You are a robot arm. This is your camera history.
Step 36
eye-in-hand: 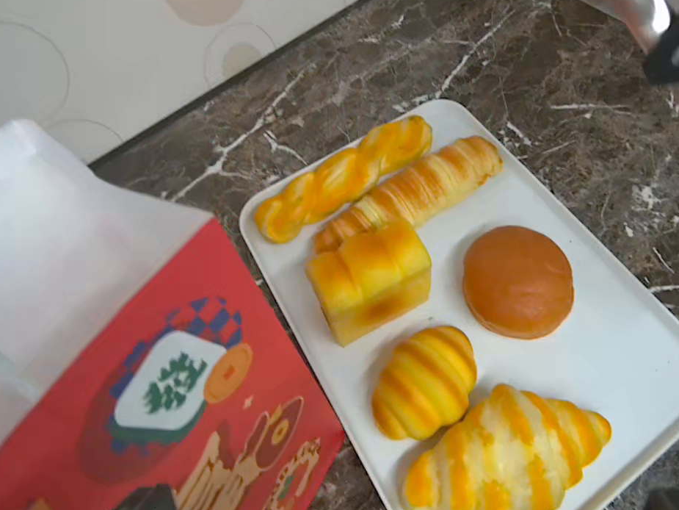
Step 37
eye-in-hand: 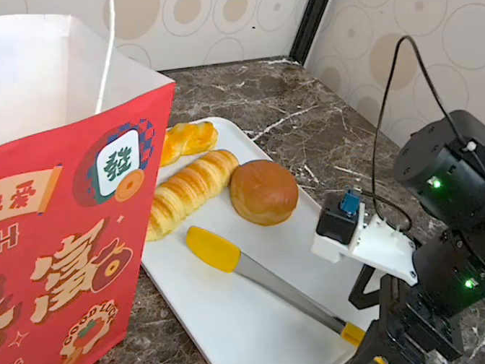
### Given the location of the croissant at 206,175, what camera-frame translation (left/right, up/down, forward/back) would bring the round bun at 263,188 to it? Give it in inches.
3.0 inches to the left / 0.6 inches up / 0.2 inches forward

